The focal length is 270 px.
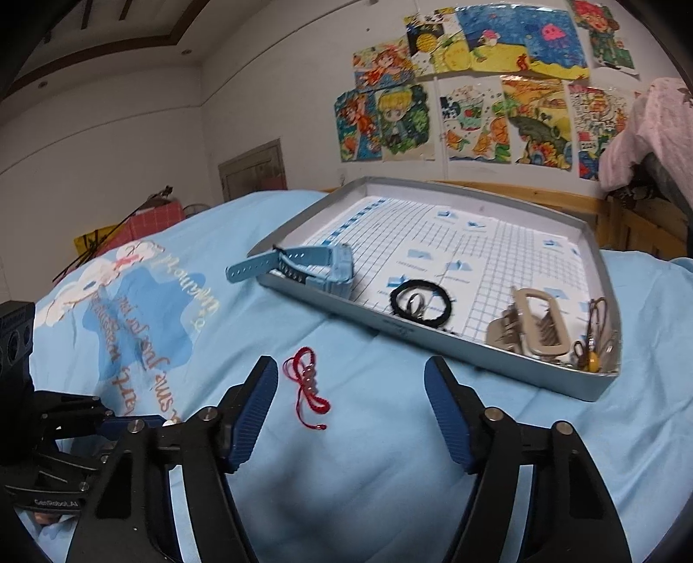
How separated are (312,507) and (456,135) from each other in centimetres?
115.0

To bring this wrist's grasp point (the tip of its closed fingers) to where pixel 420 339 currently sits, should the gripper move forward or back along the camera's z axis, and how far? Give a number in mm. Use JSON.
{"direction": "forward", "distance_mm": 50}

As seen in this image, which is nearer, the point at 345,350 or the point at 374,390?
the point at 374,390

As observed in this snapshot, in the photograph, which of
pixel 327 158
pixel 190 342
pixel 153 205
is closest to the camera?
pixel 190 342

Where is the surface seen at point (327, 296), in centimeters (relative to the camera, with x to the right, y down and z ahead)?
(-1.7, 0.3, 20.9)

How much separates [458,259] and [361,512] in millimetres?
239

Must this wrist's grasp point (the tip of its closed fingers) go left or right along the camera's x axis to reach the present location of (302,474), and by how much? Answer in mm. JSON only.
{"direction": "left", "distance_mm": 25}

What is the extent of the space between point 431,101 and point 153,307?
3.775 ft

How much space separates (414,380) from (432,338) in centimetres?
3.0

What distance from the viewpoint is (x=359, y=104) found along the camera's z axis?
1.043 meters

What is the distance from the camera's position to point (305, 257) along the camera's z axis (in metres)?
0.240

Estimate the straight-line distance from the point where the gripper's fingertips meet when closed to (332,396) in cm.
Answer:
4.7

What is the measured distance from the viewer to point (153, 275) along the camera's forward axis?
291mm

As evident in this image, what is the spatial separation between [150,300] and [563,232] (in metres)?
0.533

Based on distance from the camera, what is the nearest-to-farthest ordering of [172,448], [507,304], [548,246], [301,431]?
[172,448] < [301,431] < [507,304] < [548,246]

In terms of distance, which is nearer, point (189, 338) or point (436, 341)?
point (436, 341)

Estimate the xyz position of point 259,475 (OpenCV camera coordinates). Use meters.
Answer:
(-0.046, 0.095, 0.109)

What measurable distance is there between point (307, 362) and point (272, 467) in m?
0.090

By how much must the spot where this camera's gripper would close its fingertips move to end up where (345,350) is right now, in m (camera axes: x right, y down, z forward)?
(-0.004, 0.008, 0.073)

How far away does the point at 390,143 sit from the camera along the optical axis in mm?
1056

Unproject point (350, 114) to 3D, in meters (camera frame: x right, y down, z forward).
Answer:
(0.005, -0.874, 1.097)

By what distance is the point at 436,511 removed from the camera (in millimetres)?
85

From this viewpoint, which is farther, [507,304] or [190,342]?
[190,342]

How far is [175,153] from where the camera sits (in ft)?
5.962

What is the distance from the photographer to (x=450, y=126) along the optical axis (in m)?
0.864

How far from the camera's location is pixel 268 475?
109 millimetres

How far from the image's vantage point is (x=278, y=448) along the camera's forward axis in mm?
127
